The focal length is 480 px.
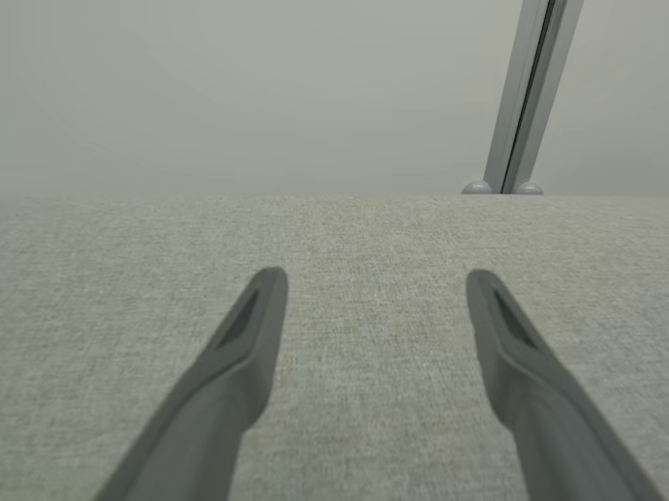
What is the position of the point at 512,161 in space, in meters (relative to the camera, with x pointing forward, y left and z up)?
(0.600, -0.234, 0.119)

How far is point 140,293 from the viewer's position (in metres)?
0.19

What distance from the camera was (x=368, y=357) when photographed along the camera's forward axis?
0.15 m

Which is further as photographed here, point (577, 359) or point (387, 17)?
point (387, 17)

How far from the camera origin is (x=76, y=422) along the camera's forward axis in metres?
0.14

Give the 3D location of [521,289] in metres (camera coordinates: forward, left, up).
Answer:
(0.188, -0.077, -0.016)

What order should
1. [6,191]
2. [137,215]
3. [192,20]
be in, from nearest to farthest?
[137,215], [192,20], [6,191]

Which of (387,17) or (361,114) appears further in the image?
(361,114)

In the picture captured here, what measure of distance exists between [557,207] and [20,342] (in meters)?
0.26

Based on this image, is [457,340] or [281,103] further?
[281,103]

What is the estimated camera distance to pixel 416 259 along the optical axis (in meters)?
0.21

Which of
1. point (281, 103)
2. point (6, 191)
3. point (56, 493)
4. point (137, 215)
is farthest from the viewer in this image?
point (6, 191)

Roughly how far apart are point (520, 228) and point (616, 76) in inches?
16.58

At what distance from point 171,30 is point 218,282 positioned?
0.40m

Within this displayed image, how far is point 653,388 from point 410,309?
3.33 inches

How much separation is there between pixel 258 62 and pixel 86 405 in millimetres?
447

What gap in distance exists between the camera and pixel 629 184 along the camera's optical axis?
2.002ft

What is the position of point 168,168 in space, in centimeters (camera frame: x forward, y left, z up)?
(57.8, 18.9, 9.6)

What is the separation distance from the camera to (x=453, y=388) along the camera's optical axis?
0.14 m

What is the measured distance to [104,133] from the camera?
1.814 feet

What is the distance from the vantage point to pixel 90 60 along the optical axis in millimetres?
510

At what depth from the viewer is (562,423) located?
0.07 metres

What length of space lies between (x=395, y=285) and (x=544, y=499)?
129 millimetres
